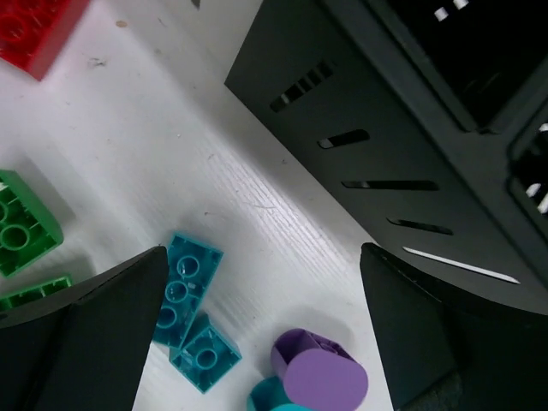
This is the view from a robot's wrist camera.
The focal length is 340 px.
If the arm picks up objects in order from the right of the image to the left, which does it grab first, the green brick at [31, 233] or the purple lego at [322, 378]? the purple lego
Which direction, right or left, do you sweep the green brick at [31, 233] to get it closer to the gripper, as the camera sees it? right
